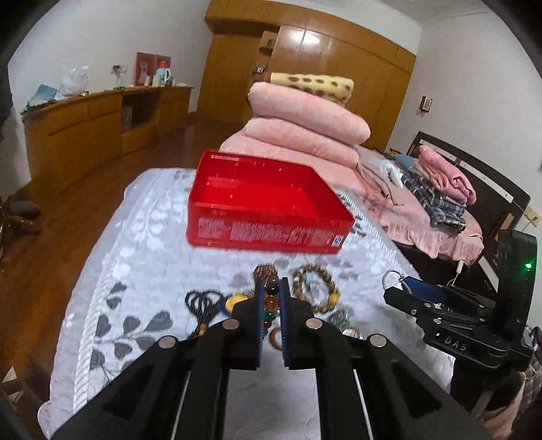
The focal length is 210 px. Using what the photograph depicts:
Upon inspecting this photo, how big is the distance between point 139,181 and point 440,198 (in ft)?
4.32

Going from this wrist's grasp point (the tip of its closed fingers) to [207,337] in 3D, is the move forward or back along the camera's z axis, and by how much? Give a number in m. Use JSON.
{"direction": "back", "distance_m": 0.069}

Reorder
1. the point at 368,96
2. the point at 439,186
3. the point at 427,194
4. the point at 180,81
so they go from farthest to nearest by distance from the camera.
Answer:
the point at 368,96 > the point at 180,81 > the point at 427,194 > the point at 439,186

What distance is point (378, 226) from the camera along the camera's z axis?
0.47 metres

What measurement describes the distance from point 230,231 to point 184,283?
0.294 ft

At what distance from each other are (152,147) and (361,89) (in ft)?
10.40

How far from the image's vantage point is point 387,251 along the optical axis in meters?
0.39

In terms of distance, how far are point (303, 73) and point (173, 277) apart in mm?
3493

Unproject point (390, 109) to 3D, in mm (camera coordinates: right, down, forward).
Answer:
(2056, -2086, 2693)

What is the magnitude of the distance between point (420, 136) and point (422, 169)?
5.752 ft

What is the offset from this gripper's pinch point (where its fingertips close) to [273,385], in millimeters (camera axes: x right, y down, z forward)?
(2, 112, 26)

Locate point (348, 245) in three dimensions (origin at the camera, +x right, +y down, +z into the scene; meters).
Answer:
(0.144, 0.028, 0.372)

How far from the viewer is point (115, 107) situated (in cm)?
108.7

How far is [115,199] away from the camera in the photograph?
1031 millimetres

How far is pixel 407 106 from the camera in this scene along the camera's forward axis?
245.2 cm

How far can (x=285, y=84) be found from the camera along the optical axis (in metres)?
0.86

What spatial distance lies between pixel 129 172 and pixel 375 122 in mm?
3577

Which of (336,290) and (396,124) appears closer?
(336,290)

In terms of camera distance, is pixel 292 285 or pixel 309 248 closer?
pixel 292 285

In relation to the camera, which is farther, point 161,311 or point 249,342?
point 161,311

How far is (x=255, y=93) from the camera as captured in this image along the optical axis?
2.828ft

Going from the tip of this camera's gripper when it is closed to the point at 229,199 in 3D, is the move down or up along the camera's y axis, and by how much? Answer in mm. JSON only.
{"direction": "up", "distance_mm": 94}

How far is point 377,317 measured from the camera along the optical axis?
248 mm

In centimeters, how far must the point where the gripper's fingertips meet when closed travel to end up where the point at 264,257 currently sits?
16.7

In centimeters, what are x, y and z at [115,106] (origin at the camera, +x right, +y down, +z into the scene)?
(-124.9, -99.3, 107.7)

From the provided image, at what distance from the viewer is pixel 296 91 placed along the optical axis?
0.86 metres

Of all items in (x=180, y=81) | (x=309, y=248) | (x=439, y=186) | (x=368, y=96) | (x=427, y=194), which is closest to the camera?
(x=309, y=248)
